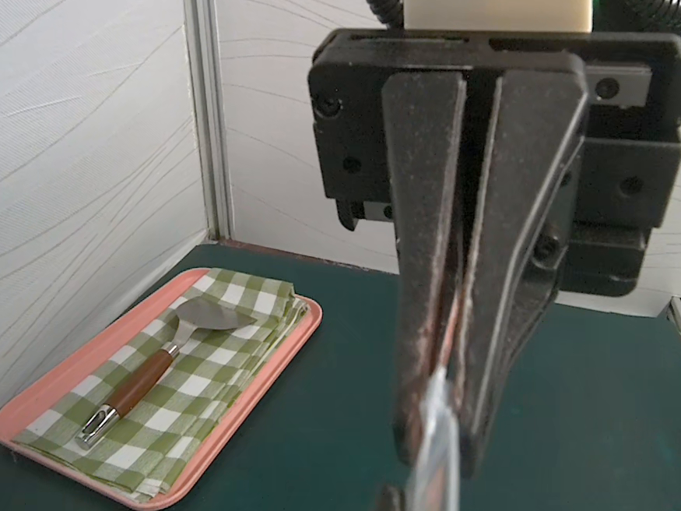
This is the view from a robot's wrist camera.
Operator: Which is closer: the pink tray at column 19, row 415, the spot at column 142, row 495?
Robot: spot at column 142, row 495
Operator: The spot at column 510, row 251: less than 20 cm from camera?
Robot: yes
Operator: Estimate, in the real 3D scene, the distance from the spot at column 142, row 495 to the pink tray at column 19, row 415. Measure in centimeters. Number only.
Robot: 16.7
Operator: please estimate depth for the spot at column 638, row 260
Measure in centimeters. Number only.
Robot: 13.4
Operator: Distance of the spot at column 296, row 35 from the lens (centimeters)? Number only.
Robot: 73.8
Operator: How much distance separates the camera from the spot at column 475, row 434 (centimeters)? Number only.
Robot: 9.0
